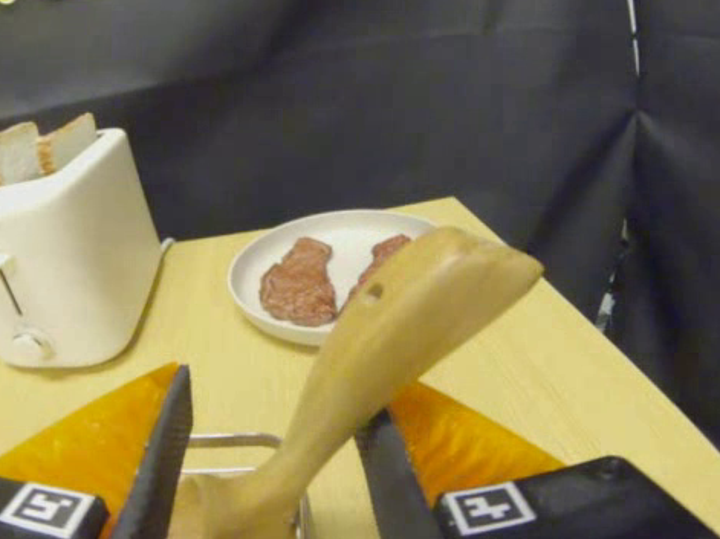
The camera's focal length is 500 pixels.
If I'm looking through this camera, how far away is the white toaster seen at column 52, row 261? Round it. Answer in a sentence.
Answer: From the lens, the white toaster seen at column 52, row 261 is about 11 in away.
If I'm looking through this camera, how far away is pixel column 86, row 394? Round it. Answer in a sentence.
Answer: From the lens, pixel column 86, row 394 is about 12 in away.
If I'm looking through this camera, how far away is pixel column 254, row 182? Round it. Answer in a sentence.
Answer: From the lens, pixel column 254, row 182 is about 25 in away.
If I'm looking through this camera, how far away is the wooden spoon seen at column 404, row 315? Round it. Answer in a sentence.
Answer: From the lens, the wooden spoon seen at column 404, row 315 is about 4 in away.
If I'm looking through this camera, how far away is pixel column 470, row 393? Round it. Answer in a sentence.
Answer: From the lens, pixel column 470, row 393 is about 12 in away.
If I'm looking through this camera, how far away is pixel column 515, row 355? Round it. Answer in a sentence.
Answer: From the lens, pixel column 515, row 355 is about 13 in away.
